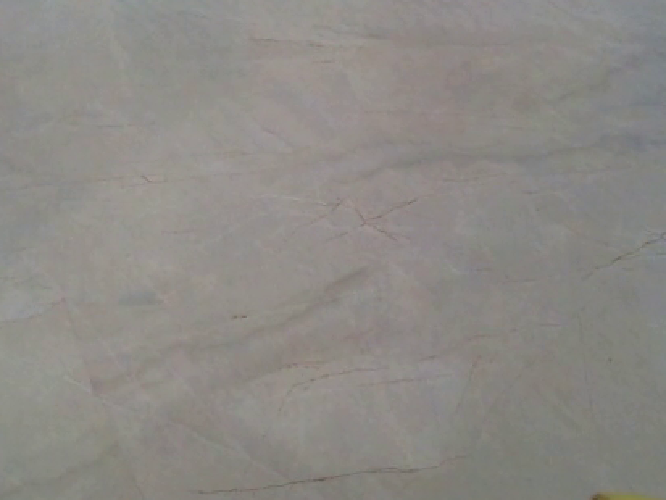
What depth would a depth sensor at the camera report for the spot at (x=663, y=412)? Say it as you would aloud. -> one hundred eighty-three millimetres
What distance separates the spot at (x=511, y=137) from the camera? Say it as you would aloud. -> two hundred sixty-six millimetres
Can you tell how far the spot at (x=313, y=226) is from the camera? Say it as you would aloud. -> two hundred thirty millimetres
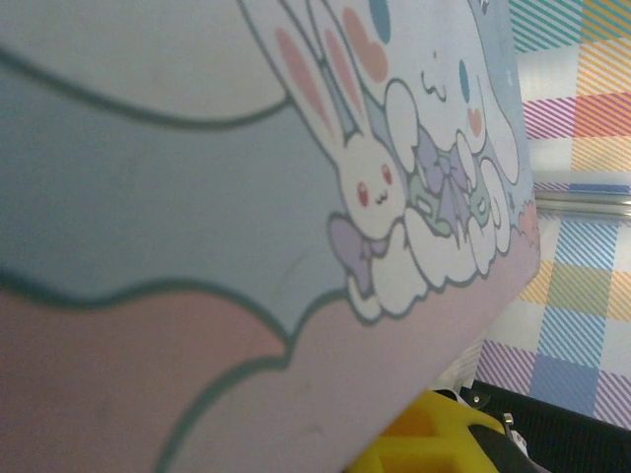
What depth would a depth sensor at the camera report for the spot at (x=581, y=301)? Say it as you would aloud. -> six hundred seventy-one millimetres
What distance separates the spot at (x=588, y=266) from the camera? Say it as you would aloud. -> six hundred ninety-two millimetres
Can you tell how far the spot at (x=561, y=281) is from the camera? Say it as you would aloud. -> seven hundred one millimetres
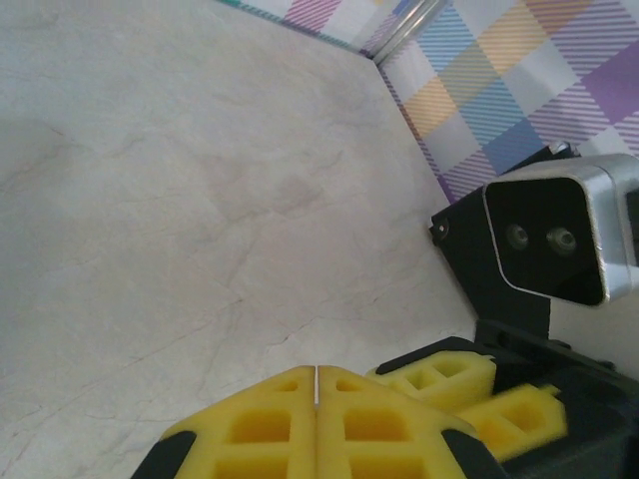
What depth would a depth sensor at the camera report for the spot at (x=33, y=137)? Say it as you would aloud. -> two hundred ninety-eight millimetres
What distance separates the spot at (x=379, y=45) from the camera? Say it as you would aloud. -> eight hundred fifteen millimetres
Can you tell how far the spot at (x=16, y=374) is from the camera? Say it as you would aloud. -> two hundred twenty-seven millimetres
